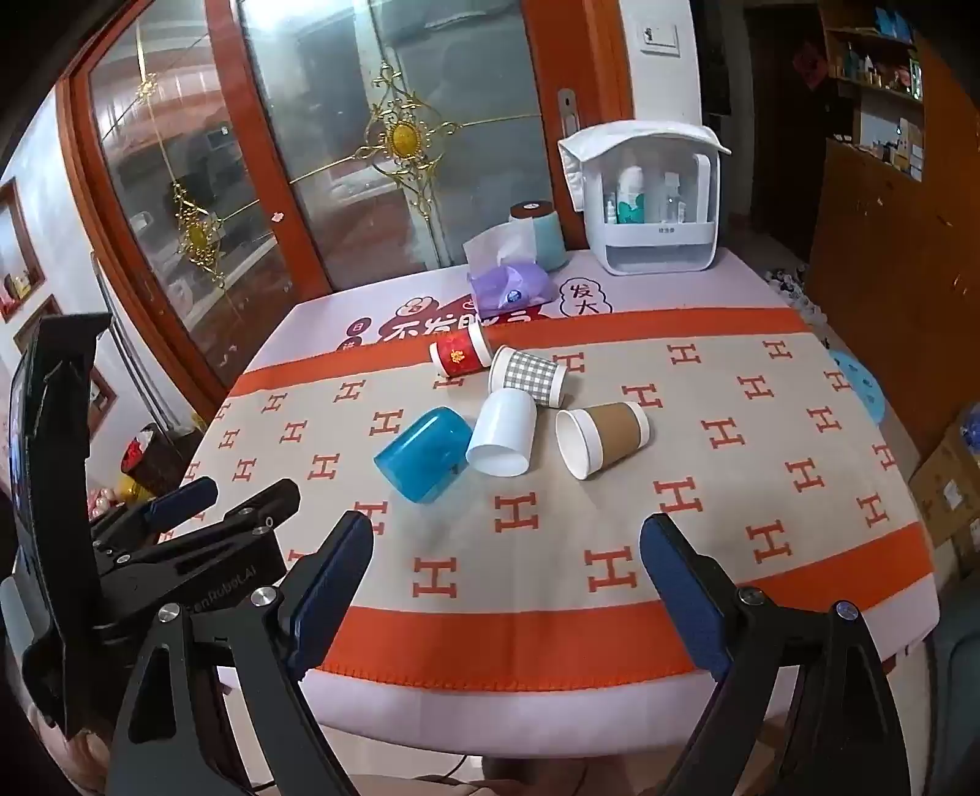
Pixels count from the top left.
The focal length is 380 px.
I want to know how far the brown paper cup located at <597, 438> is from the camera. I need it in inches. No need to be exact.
14
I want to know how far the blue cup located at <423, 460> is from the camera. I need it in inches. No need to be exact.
16
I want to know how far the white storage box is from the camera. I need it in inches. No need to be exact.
19
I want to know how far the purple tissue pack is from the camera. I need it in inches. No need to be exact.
25
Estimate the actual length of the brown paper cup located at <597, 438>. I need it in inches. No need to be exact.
4
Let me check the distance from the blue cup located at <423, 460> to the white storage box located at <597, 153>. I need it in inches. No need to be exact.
22
